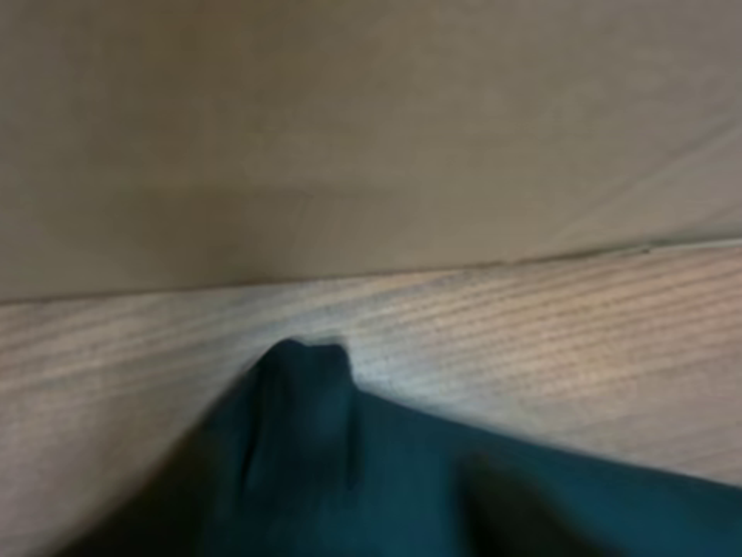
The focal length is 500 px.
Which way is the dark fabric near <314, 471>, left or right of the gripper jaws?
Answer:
left
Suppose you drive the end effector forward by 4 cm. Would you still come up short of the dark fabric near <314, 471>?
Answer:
Yep.
